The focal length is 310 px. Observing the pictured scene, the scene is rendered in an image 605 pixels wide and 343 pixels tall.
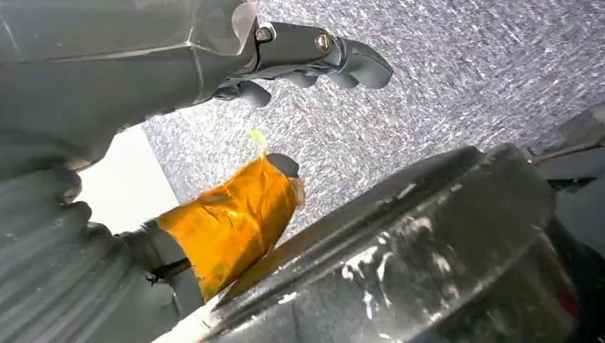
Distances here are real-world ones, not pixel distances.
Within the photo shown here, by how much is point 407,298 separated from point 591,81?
58.5 cm

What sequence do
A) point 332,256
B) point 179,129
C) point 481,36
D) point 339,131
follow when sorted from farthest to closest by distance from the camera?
1. point 179,129
2. point 339,131
3. point 481,36
4. point 332,256

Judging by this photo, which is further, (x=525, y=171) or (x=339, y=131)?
(x=339, y=131)

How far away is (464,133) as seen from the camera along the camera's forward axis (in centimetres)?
57.3

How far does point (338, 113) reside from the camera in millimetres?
740

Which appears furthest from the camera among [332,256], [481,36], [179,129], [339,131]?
[179,129]

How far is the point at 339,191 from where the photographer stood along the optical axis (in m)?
0.782

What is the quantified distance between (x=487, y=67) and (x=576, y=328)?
576 mm

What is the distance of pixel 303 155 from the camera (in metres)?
0.830

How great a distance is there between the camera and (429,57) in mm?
586

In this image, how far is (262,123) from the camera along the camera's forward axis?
0.896m

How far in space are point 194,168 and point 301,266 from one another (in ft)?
3.910

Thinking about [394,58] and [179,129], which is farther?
[179,129]

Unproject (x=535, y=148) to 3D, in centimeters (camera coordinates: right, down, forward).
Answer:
(37.7, -4.1, 50.1)

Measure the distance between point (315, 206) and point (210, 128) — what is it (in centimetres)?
47.6

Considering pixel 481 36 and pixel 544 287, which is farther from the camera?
pixel 481 36

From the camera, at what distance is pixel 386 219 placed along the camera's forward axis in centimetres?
6.1

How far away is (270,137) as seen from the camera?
88.8cm

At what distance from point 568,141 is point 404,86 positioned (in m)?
0.291

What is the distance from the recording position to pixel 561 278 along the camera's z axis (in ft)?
0.214

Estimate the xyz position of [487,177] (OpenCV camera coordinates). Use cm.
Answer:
(3.9, 0.1, 6.6)

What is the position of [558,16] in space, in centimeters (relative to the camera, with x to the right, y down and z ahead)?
(37.9, -23.7, 45.7)

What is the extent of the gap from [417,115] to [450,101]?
69mm
